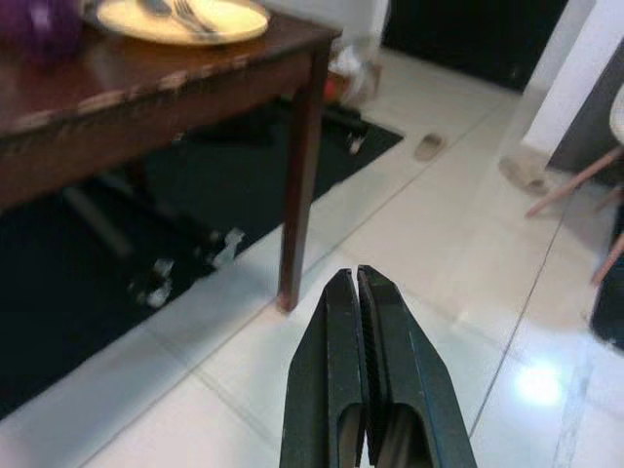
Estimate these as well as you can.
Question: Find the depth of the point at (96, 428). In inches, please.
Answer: Approximately 30.3in.

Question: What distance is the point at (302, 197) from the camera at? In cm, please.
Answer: I'd say 75.6cm.

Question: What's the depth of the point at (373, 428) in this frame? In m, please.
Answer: It's 0.070m away.

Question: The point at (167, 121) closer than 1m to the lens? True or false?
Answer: True.

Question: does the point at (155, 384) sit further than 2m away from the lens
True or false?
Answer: False.

